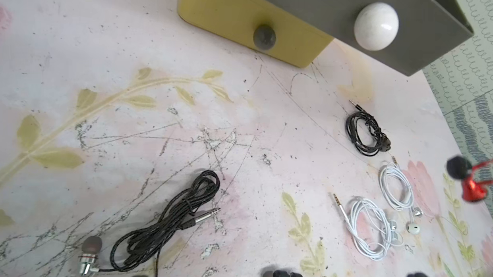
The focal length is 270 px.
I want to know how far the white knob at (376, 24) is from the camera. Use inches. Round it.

about 7 inches

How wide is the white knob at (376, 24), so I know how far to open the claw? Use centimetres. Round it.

about 3 centimetres

